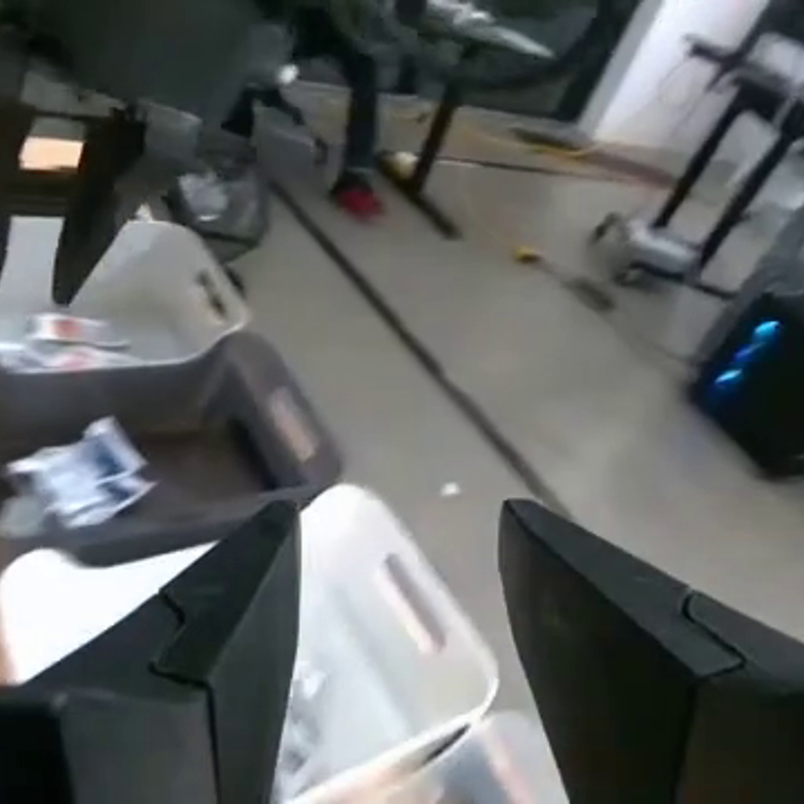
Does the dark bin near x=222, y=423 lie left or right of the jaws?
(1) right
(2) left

(2) left

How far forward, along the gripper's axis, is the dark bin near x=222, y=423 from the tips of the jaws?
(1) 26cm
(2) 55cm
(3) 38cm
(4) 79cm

(3) 38cm

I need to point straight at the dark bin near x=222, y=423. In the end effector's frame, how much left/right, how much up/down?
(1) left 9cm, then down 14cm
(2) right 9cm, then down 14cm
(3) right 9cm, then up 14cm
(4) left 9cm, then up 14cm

(1) left 9cm, then down 14cm

